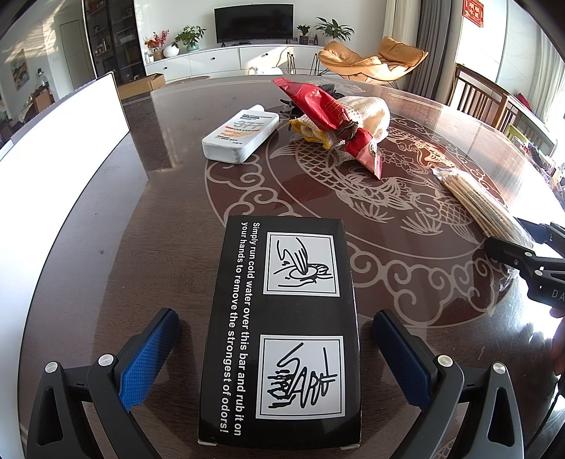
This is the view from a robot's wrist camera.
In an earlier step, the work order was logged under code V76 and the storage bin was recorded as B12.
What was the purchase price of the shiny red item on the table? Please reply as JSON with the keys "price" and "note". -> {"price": null, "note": "The price cannot be determined from the photo."}
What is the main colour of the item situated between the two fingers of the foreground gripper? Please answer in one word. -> Black
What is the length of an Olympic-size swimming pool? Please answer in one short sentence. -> An Olympic-size swimming pool is 50 metres long.
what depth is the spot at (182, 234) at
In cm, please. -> 15.0 centimeters.
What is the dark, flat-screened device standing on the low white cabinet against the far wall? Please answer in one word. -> Television
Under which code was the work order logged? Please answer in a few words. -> Code V76
